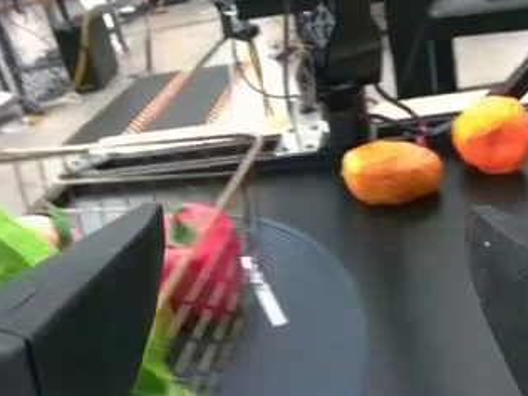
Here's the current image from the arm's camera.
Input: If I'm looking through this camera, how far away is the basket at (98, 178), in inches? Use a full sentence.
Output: The camera is separated from the basket at (98, 178) by 26.8 in.
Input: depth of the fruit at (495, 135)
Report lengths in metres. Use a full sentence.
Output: Seen from the camera, the fruit at (495, 135) lies at a depth of 0.502 m.
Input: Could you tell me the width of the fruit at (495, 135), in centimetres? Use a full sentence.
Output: The real width of the fruit at (495, 135) is roughly 7.2 cm.
